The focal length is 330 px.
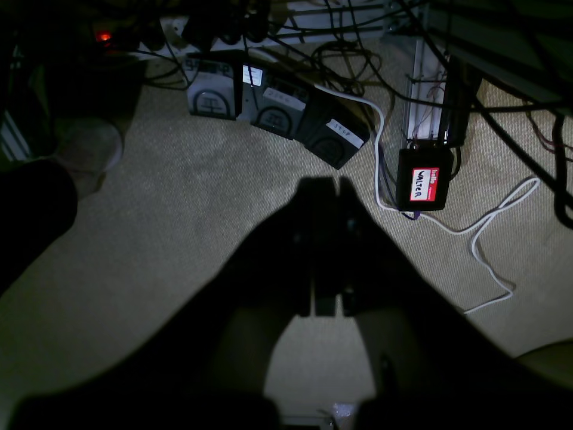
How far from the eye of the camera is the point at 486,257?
0.790 metres

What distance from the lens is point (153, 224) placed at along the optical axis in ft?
2.488

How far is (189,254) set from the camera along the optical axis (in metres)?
0.798

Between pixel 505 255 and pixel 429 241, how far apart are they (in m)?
0.208

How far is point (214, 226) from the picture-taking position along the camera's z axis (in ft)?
2.444

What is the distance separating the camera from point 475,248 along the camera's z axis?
30.74 inches

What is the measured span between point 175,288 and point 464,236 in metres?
0.747

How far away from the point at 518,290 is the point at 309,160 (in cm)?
71.4

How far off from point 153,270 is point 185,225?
0.595 ft

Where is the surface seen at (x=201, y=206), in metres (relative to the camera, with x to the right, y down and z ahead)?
(-0.179, -0.018, 0.719)

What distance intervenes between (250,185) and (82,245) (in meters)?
0.448

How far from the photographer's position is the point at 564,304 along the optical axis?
85.2 centimetres

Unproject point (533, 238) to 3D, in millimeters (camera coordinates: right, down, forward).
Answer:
(615, 59, 740)

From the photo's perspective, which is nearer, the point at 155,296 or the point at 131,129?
the point at 131,129

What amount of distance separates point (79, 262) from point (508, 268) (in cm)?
109.6

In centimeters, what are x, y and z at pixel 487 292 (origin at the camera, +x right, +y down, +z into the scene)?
(57.2, 22.2, 86.0)

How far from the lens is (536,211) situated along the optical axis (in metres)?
0.702

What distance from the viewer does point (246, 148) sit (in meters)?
0.632

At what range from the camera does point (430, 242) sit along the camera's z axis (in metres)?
0.788
